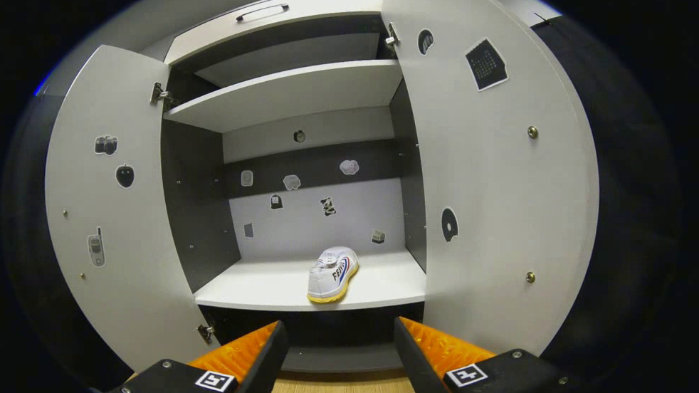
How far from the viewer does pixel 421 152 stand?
314 mm

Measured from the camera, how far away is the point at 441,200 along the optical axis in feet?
0.870

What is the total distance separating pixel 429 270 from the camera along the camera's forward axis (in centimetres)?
32.0

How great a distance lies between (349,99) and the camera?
514mm

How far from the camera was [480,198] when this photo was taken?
0.580 ft

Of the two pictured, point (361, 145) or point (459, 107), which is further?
point (361, 145)

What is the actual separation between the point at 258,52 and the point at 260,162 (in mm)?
358

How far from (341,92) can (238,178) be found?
39.2cm

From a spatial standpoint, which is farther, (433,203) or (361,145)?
(361,145)

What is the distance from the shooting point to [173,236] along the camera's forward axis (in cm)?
35.6

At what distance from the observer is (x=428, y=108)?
25.9 centimetres

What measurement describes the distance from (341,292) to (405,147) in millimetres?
359

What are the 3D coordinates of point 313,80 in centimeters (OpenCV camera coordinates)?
(-6.5, -25.7, 38.6)

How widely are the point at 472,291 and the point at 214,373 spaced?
0.228 m

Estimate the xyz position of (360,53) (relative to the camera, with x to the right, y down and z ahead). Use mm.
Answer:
(38, -461, 525)

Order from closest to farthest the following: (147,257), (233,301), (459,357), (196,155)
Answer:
(459,357), (147,257), (233,301), (196,155)

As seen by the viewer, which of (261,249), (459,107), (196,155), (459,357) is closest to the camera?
(459,357)

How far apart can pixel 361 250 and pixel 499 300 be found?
48.2 cm

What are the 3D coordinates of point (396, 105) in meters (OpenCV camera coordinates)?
(0.113, -0.244, 0.490)

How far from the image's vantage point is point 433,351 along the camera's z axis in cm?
8.9

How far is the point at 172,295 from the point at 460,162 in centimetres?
52.8

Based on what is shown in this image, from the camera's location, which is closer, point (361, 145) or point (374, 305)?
point (374, 305)

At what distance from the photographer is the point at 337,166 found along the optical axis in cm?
60.1
